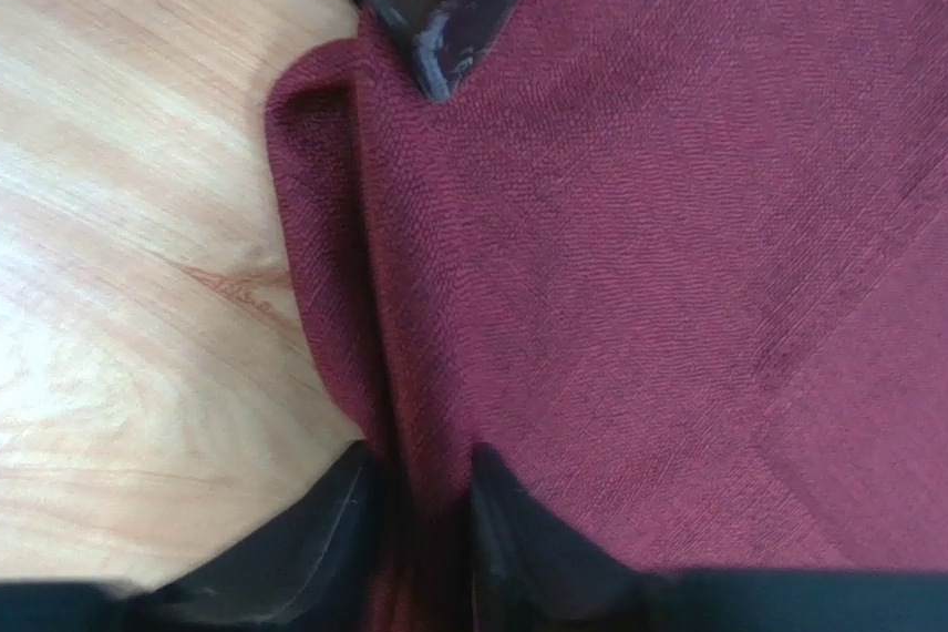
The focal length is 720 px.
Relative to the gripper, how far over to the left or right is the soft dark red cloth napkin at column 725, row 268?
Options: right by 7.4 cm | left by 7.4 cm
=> right by 7.4 cm
